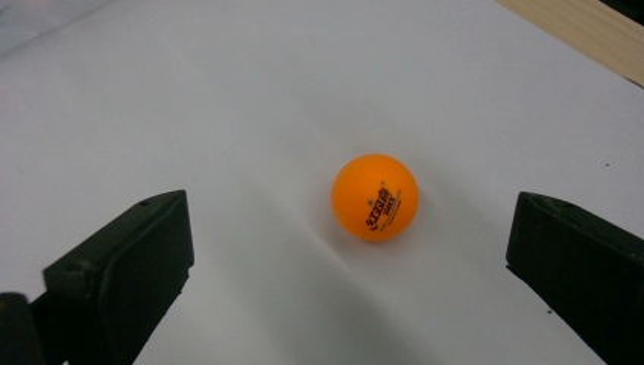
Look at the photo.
The orange ball — how wide is it in reality? Reply in plain English.
=> I'd estimate 4 cm.
Compute the depth of the orange ball in camera coordinates. Reply in plain English.
=> Its depth is about 13 cm.
